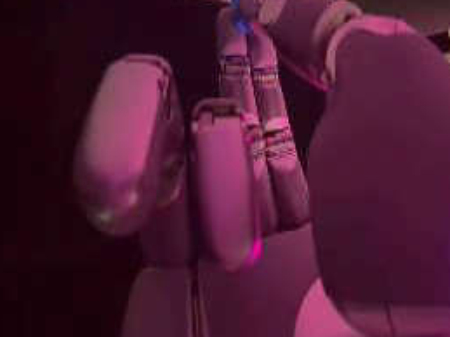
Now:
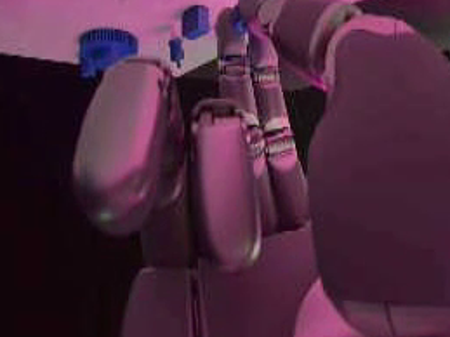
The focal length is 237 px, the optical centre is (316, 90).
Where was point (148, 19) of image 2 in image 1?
out of view
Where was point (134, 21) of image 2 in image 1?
out of view
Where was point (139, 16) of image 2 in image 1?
out of view
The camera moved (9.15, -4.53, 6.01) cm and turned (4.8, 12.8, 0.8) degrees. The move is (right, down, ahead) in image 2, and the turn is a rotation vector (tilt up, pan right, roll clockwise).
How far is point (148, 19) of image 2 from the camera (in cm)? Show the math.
In image 1: out of view, so can't triangulate
Estimated depth ~ 17.1 cm
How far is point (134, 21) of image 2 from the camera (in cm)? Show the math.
In image 1: out of view, so can't triangulate
Estimated depth ~ 16.8 cm
